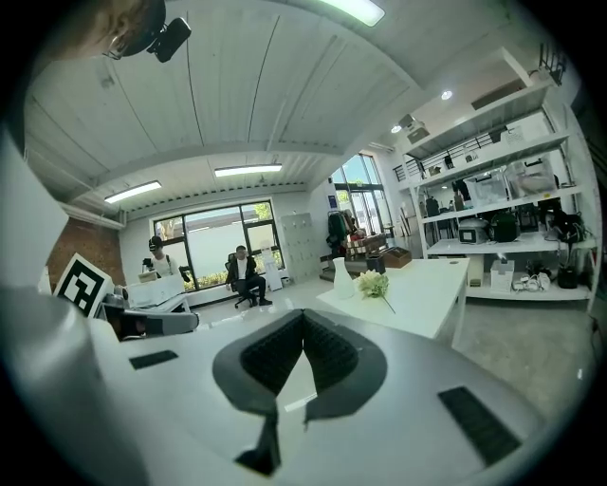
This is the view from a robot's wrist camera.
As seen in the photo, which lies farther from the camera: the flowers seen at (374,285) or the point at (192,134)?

Farther: the point at (192,134)

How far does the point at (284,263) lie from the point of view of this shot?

Somewhere near 4.24 m.

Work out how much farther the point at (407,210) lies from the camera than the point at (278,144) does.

2.70 m, approximately.

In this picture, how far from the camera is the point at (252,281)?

It's roughly 2.71 m from the lens.

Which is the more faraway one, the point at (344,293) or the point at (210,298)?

The point at (210,298), by depth.

